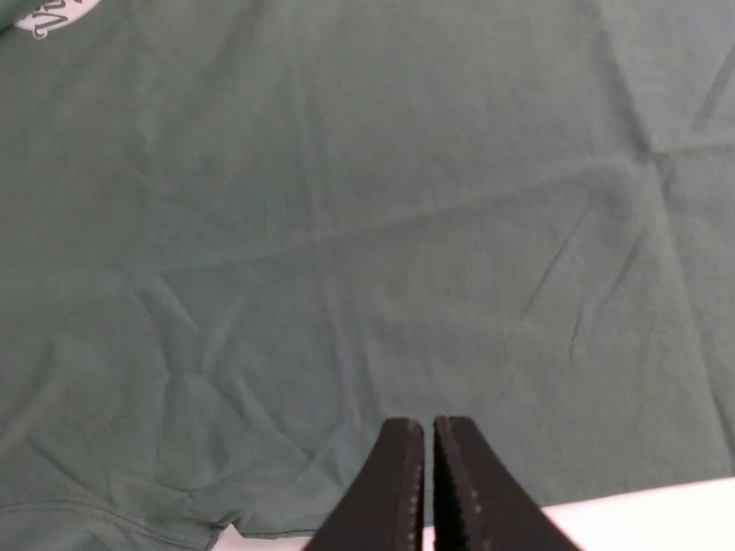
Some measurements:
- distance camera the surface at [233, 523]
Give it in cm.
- It's about 35.4 centimeters away.
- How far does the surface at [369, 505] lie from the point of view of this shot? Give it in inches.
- Approximately 3.4 inches.
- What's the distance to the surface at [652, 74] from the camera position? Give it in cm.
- 36.6 centimeters.
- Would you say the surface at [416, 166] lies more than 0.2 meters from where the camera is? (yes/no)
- yes
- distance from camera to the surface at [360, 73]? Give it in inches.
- Roughly 15.7 inches.
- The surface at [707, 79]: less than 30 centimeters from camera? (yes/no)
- no
